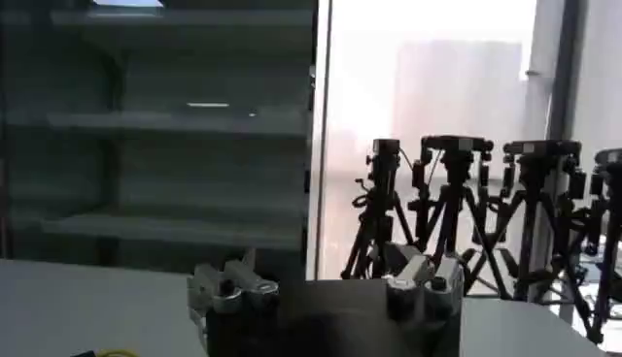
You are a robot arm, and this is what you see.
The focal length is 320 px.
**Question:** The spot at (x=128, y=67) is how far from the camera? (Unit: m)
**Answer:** 1.425 m

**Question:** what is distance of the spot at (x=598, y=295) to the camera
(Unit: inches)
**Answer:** 42.3 in

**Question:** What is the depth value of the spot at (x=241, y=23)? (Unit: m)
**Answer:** 1.037 m

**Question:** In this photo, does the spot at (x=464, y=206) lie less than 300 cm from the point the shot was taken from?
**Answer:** yes

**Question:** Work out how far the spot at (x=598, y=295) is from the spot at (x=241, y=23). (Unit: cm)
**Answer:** 149.2 cm

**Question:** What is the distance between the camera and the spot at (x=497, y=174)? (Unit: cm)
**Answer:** 147.2 cm

